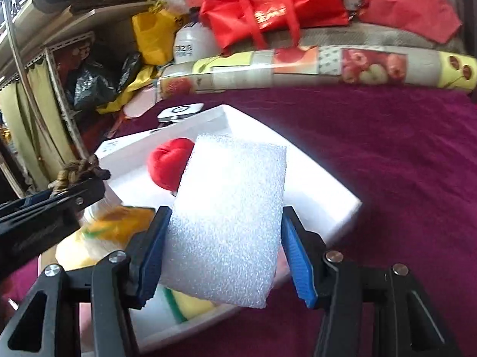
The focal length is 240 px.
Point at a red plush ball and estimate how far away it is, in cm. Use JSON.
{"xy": [169, 165], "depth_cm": 25.4}
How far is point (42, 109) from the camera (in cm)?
85.5
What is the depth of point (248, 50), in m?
0.591
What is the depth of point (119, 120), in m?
0.928
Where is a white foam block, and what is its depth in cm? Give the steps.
Location: (228, 217)
Endpoints: (172, 210), (281, 230)
Apparent size = √((281 − 172)² + (230 − 210)²) = 111 px
Actual size ≈ 5.4 cm
Depth = focal length × actual size / apparent size = 240 × 5.4 / 111 = 11.7 cm
